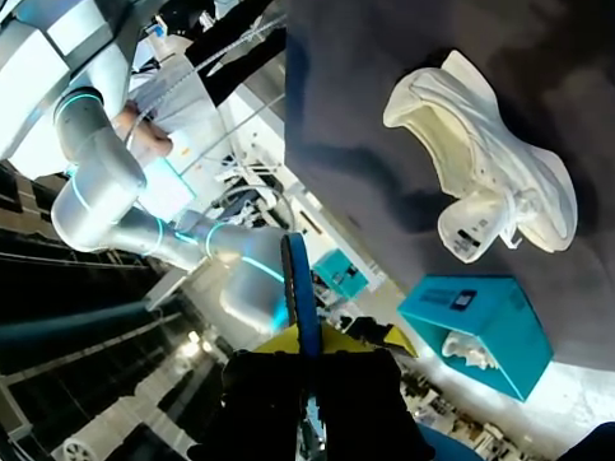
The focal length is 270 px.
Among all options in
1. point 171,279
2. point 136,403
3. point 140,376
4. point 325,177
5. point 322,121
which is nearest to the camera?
point 322,121

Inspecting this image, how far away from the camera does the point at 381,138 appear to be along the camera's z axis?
476 mm

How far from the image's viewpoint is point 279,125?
2.761 metres

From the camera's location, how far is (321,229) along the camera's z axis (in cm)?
163.9

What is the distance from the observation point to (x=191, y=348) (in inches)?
247.64

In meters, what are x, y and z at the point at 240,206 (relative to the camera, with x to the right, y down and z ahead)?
(-1.055, -0.364, 4.115)

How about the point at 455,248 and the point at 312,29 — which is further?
the point at 312,29

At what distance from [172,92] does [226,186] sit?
141.79 inches

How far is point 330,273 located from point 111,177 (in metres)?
1.389

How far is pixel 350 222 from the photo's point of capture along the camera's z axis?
3.164 ft

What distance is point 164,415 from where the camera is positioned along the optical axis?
4074mm

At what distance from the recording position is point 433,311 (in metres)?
0.561

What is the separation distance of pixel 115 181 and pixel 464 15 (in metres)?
0.504

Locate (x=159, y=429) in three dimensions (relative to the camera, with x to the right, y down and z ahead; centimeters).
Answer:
(-293.8, 398.1, 363.8)

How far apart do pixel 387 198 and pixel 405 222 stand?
76 millimetres

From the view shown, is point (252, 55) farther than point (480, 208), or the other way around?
point (252, 55)

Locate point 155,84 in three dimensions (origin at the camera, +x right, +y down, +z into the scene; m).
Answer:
(-0.740, -0.697, 1.014)

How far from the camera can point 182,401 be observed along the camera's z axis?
485.2 centimetres

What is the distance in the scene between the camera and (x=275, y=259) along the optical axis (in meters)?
0.487

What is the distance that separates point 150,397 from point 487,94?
6.259 meters

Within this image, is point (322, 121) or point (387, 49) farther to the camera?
point (322, 121)

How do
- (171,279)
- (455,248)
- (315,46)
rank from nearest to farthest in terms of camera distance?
(455,248) < (315,46) < (171,279)

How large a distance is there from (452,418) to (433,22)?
31.023 ft
